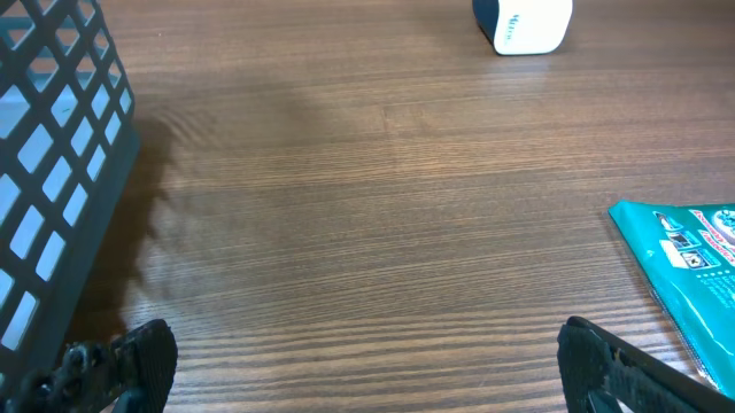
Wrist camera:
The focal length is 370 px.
Q: Does the end effector need a leftward or rightward shift to align with the green packet at (x=680, y=236)?
A: Should be right.
Q: please estimate depth for the green packet at (x=680, y=236)
A: 265 millimeters.
